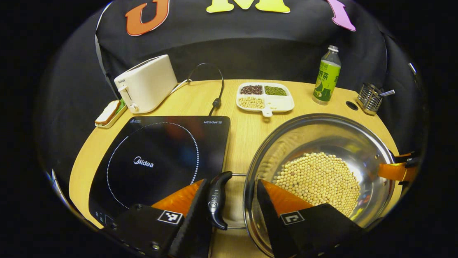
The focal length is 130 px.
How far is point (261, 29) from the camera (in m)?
0.374
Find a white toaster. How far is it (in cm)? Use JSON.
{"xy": [147, 82], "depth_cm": 29.3}
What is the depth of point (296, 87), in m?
0.401
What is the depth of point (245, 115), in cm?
31.2
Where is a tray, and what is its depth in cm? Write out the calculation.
Location: (278, 103)
Edges: (235, 99), (293, 100)
Size in pixels = sqrt((293 - 235)^2 + (100 - 99)^2) = 58 px
Physical size ≈ 15.7 cm
Distance = focal length * physical size / size in pixels = 130 * 15.7 / 58 = 35.2 cm
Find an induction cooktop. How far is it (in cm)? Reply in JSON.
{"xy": [165, 153], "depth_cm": 18.3}
